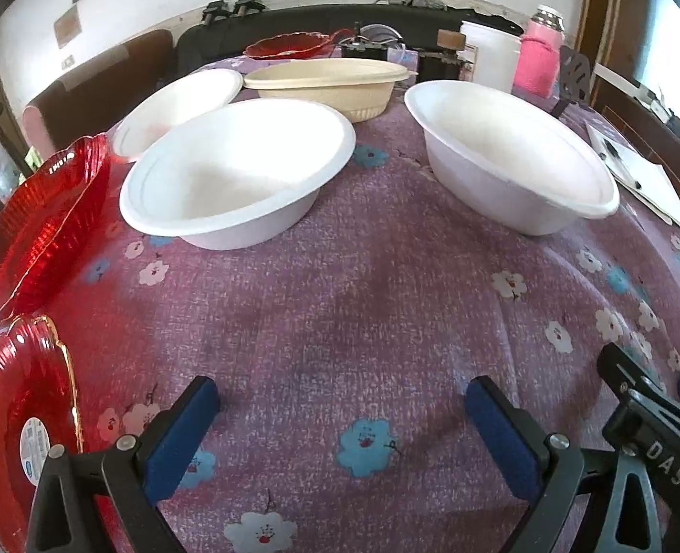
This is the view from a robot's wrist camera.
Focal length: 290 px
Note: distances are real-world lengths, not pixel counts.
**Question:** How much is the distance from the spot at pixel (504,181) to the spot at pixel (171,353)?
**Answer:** Somewhere around 6.7in.

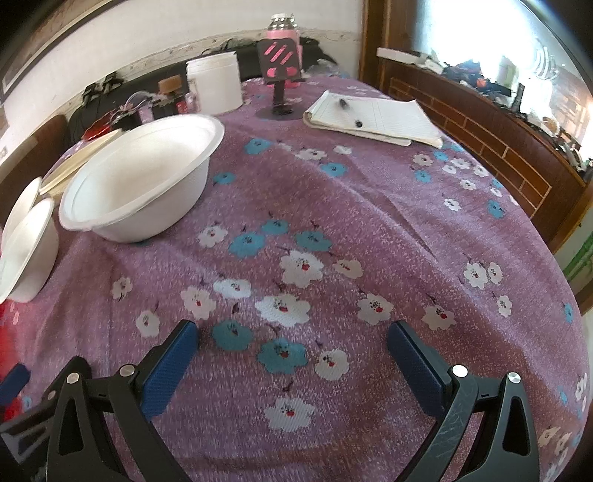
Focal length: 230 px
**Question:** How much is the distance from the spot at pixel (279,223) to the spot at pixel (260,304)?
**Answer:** Somewhere around 2.3in.

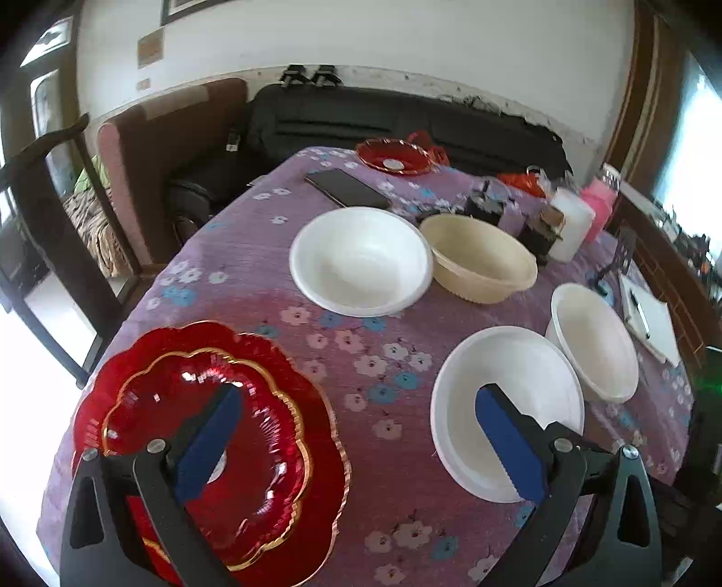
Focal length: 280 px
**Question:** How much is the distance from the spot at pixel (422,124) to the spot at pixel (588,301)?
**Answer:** Somewhere around 49.7in.

